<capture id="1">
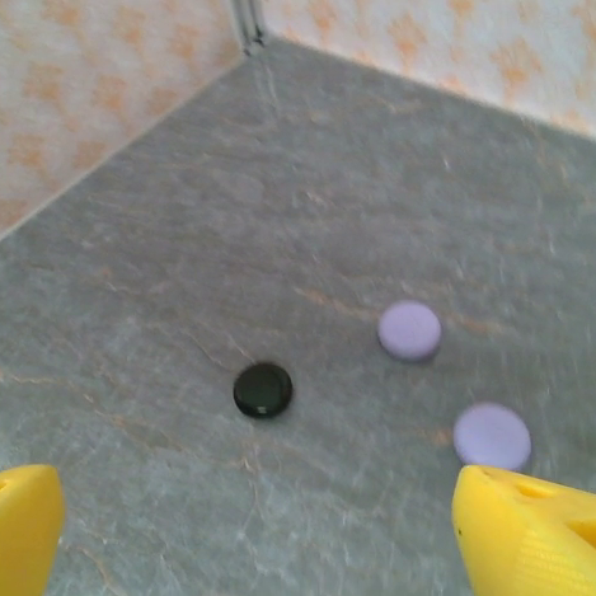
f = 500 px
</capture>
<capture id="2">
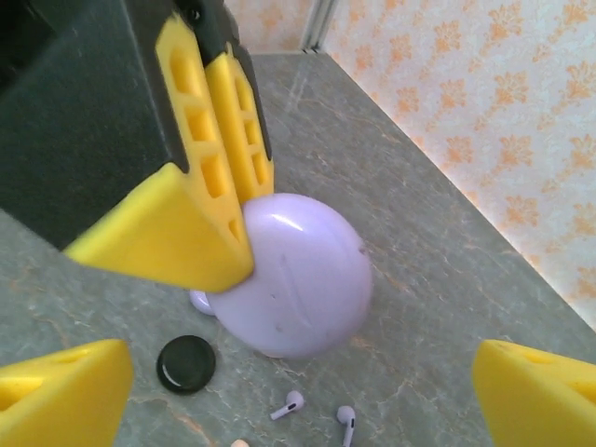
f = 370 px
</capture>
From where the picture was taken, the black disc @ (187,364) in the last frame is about 0.308 m away.
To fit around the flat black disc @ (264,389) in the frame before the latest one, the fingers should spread 0.049 m.
